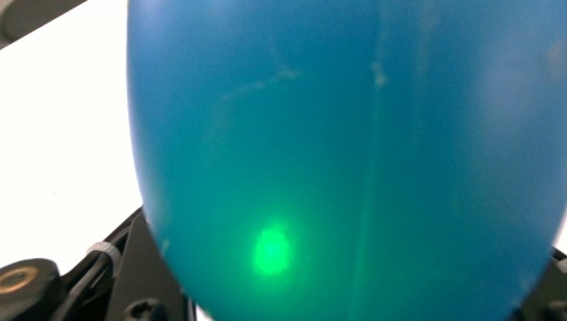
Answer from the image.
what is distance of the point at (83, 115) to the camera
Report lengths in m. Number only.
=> 0.245
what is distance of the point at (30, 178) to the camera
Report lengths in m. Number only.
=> 0.216
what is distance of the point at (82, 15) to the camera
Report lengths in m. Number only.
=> 0.321
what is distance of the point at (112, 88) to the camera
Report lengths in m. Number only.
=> 0.260
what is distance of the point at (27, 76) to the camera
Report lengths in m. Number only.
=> 0.271
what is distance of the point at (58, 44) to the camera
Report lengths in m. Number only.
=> 0.296
